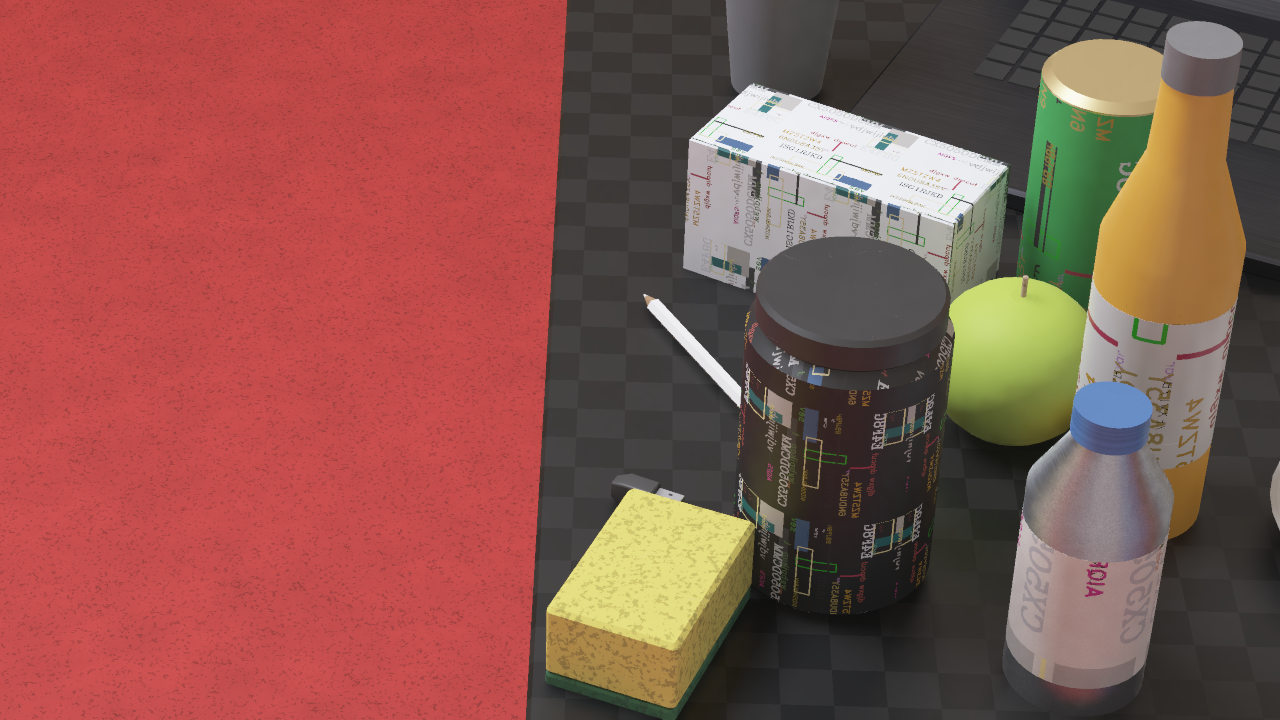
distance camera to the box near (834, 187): 1.36 m.
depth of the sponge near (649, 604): 1.17 m.
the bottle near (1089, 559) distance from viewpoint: 1.14 m.
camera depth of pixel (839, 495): 1.19 m.
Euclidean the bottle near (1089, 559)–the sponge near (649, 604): 0.17 m.
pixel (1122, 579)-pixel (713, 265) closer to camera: Pixel (1122, 579).
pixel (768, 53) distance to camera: 1.54 m.
